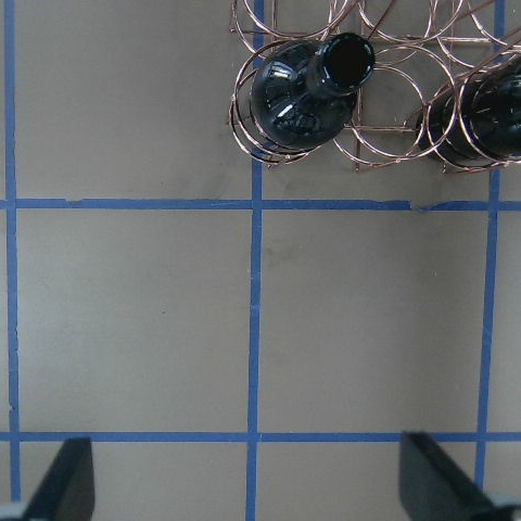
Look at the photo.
the bottle seen at (x=303, y=100) sideways correction ... Right 4.8cm
Cam view up-or-down from the tool axis for the bottle seen at (x=303, y=100) ... Up
fingertip approach offset of the bottle seen at (x=303, y=100) ... 16.4cm
